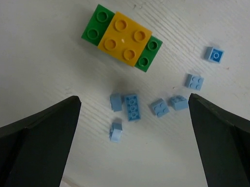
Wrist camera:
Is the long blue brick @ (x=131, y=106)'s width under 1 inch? yes
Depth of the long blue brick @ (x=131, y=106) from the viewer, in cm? about 22.0 centimetres
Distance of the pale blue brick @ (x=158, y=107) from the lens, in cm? about 22.2 centimetres
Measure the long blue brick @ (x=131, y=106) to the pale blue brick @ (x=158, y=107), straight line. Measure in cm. about 3.1 centimetres
